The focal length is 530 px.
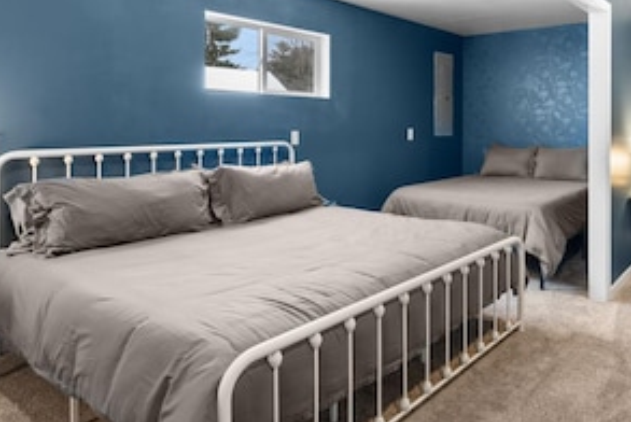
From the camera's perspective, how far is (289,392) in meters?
1.90

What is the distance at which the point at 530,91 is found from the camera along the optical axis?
571cm

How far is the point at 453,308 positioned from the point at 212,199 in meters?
1.66

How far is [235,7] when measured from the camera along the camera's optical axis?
400cm

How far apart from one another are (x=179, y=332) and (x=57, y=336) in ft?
2.38

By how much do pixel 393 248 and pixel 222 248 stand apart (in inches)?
33.0

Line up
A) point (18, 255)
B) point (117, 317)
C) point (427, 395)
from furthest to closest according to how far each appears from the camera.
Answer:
point (18, 255) > point (427, 395) > point (117, 317)

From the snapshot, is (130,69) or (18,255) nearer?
(18,255)

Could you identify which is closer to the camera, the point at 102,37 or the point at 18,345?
the point at 18,345

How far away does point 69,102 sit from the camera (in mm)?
3425

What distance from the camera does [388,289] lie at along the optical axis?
220 cm

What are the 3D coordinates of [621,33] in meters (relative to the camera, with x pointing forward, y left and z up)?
(3.52, -2.32, 1.34)

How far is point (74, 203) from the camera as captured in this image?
2936mm

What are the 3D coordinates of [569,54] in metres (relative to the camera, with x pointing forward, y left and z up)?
(5.34, -2.85, 1.74)

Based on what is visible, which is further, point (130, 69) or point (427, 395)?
point (130, 69)

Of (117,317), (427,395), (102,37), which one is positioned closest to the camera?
(117,317)

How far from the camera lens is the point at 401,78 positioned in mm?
5431

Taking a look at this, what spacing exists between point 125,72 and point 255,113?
1.03 meters

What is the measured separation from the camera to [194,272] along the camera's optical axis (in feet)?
7.97

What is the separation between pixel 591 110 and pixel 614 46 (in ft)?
1.69

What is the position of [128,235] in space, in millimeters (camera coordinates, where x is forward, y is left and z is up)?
(3031, 899, -88)

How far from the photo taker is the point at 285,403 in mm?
1897

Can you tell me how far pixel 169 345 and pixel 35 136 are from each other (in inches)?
80.3
